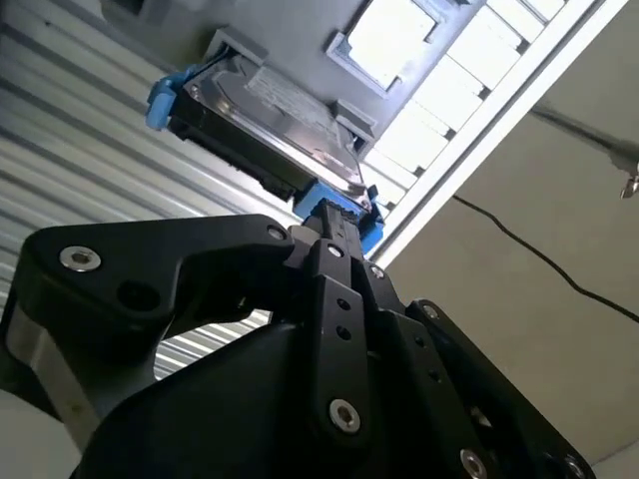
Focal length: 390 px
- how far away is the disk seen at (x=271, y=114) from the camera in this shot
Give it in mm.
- about 191 mm
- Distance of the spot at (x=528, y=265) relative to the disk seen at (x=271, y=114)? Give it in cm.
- about 146.4 cm
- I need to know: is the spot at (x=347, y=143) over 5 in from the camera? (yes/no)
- yes
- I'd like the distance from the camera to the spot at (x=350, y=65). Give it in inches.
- about 11.0 in
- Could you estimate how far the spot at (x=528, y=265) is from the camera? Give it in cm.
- about 142.1 cm
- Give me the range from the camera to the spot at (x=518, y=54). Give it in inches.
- about 11.6 in
